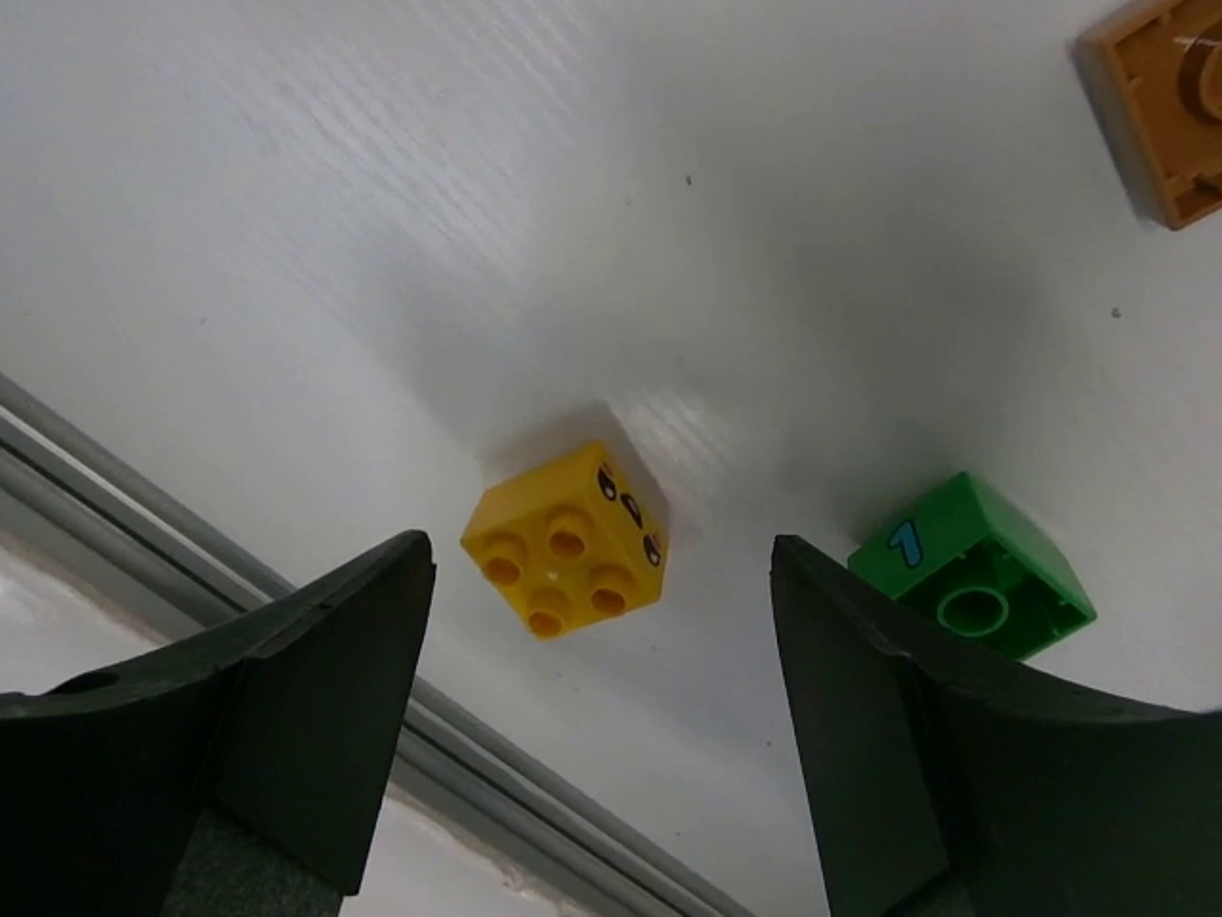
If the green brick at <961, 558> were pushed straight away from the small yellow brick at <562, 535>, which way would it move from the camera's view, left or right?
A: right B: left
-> A
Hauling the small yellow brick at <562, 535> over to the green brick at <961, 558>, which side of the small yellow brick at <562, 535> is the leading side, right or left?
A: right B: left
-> A
